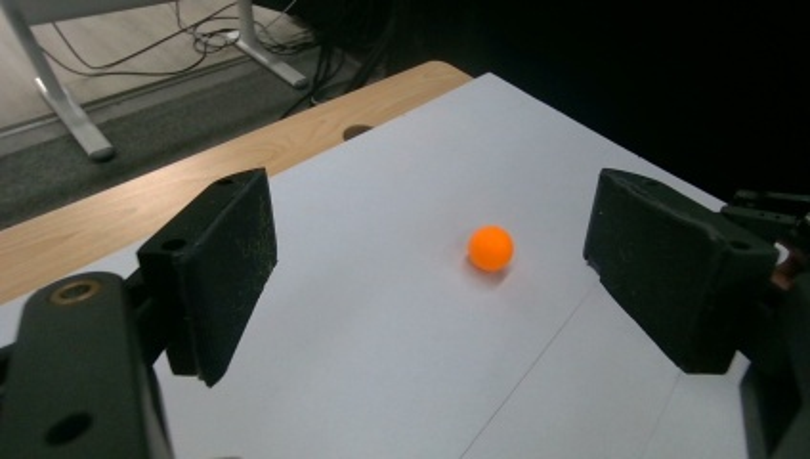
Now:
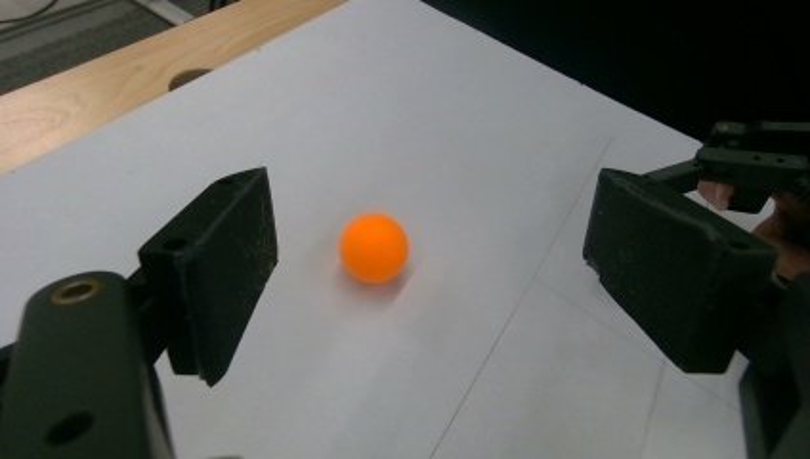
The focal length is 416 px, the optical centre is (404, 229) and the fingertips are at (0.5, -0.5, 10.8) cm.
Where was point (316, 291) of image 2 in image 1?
[448, 273]
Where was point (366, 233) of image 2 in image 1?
[486, 237]
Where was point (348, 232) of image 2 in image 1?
[474, 236]
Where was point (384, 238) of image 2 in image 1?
[498, 242]
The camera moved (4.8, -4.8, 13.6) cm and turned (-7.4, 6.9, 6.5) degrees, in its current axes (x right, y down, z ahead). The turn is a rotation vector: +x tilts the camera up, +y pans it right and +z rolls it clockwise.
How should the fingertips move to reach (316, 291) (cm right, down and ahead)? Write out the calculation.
Match in image 1: (448, 273)
Lens distortion: small
Without the rotation = (448, 273) rotated by (7.4, -6.9, -6.5) degrees = (399, 217)
Parallax in x = 399 - 316 = 83 px
Pixels from centre = 399 - 404 = -5 px
Depth = (focal length * move right - pixels from centre * move ahead) / parallax = (416 * 4.8 - (-5) * 13.6) / 83 = (1996.8 - (-68)) / 83 = 2064.8 / 83 = 24.9 cm
Right of the camera = (x - centre x) * depth / focal length = (316 - 404) * 24.9 / 416 = -5.3 cm
Down from the camera = (y - centre y) * depth / focal length = (291 - 229) * 24.9 / 416 = 3.7 cm
Offset = (right, down, depth) - fingertips = (-5.3, 3.7, 24.9) - (0.5, -0.5, 10.8) = (-5.8, 4.2, 14.1) cm
Between the fingers? no
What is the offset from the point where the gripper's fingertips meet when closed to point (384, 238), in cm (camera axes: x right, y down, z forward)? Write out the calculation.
Match in image 1: (498, 242)
Lens distortion: small
Without the rotation = (498, 242) rotated by (7.4, -6.9, -6.5) degrees = (445, 181)
Parallax in x = 445 - 384 = 61 px
Pixels from centre = 445 - 404 = 41 px
Depth = (focal length * move right - pixels from centre * move ahead) / parallax = (416 * 4.8 - 41 * 13.6) / 61 = (1996.8 - 557.6) / 61 = 1439.2 / 61 = 23.6 cm
Right of the camera = (x - centre x) * depth / focal length = (384 - 404) * 23.6 / 416 = -1.1 cm
Down from the camera = (y - centre y) * depth / focal length = (238 - 229) * 23.6 / 416 = 0.5 cm
Offset = (right, down, depth) - fingertips = (-1.1, 0.5, 23.6) - (0.5, -0.5, 10.8) = (-1.6, 1.0, 12.8) cm
Between the fingers? no
